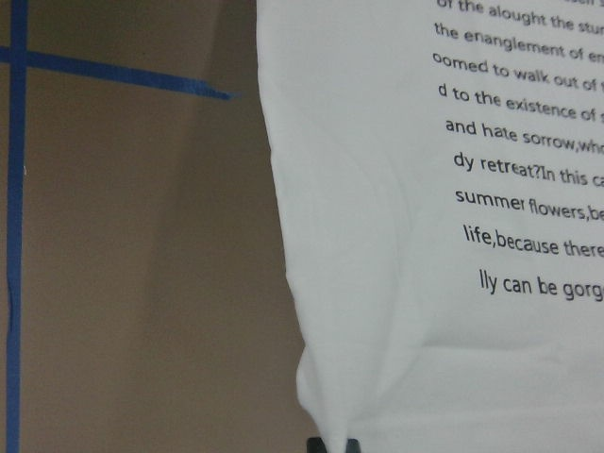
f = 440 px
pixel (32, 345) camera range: 0.322 m
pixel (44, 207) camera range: 0.304 m
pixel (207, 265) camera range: 0.327 m
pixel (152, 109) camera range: 0.298 m
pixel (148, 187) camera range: 0.310 m
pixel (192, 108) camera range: 0.302 m
